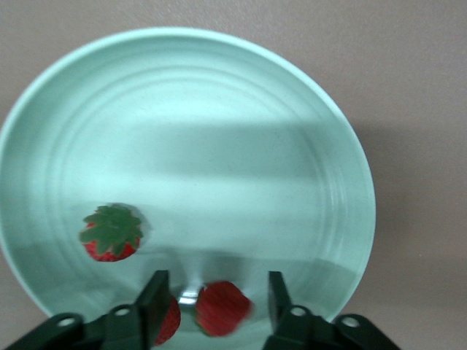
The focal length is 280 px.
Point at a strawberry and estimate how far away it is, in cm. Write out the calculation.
Position in the image: (221, 308)
Edges: (201, 327), (237, 289)
Size in the image = sqrt((237 - 201)^2 + (327 - 289)^2) = 52 px
True size: about 3.0 cm
Distance from the camera = focal length * true size / size in the image = 280 * 3.0 / 52 = 16.2 cm
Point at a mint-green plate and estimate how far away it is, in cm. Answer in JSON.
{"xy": [192, 127], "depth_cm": 15.3}
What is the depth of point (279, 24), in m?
0.14
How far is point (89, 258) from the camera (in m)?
0.18
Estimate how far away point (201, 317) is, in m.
0.17
